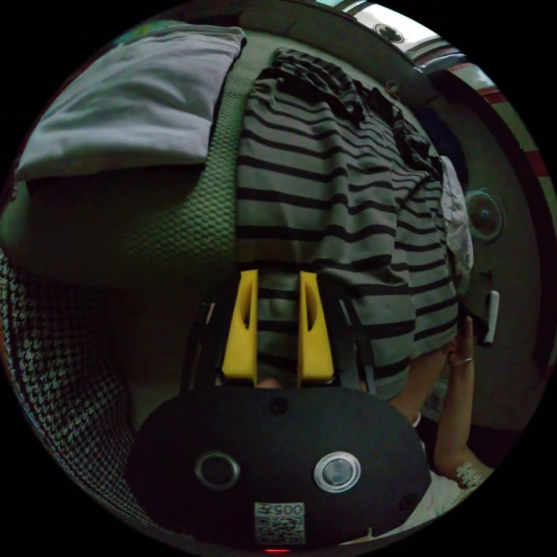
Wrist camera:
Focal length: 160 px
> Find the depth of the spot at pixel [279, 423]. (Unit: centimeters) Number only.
4.1
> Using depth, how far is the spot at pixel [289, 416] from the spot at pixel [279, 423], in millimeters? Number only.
4
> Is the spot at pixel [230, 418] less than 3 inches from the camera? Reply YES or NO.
YES
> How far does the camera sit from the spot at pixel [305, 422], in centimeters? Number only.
4.2
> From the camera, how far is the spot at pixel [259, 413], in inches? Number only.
1.7
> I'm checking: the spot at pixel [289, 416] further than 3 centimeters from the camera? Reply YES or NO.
YES
